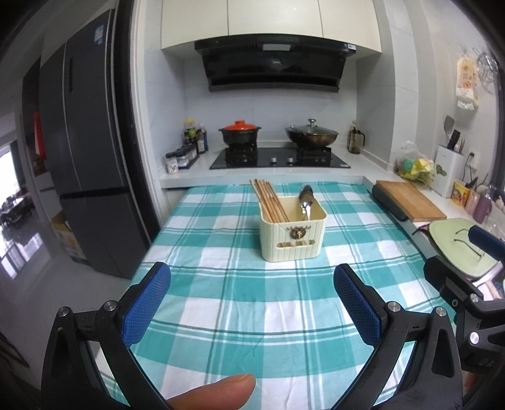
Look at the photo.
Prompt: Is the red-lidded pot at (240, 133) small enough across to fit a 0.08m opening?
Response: No

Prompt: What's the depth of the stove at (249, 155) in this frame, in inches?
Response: 42.4in

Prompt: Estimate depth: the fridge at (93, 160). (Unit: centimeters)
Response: 79.1cm

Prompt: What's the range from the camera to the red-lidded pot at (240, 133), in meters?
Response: 1.005m

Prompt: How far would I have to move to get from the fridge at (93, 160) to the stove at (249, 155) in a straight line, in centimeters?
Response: 90.5cm

